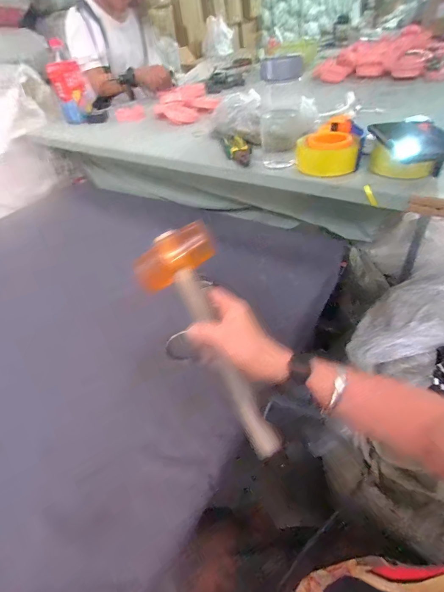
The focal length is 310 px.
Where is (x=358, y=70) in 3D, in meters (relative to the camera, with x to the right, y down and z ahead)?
(0.536, -0.886, 1.231)

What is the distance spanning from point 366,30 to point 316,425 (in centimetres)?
245.1

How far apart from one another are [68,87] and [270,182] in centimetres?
75.7

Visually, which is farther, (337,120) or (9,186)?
(9,186)

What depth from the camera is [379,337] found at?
19.03 inches

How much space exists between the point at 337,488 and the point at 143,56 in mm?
1709

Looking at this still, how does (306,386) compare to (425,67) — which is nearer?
(306,386)

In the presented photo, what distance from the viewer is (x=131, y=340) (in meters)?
0.643

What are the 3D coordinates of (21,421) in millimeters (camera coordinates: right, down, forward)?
(-328, 205, 513)

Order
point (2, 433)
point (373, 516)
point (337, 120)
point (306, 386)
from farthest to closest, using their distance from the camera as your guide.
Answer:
point (337, 120), point (2, 433), point (373, 516), point (306, 386)

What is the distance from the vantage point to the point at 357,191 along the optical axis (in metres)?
0.511

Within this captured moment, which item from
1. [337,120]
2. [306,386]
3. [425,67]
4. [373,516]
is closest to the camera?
[306,386]

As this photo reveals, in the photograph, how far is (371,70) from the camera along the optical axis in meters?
1.190

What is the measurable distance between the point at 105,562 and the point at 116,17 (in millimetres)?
1721

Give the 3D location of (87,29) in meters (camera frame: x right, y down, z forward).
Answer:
(-0.507, -1.006, 1.183)

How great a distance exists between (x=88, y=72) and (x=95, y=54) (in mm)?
68

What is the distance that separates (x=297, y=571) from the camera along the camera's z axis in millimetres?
403

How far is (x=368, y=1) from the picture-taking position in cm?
200.1

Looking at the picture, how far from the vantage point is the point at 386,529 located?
0.419m

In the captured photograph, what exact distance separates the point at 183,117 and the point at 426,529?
3.373 feet

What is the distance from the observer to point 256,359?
37.2 cm

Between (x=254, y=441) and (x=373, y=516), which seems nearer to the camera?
(x=254, y=441)

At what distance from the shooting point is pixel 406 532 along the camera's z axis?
41.0 centimetres
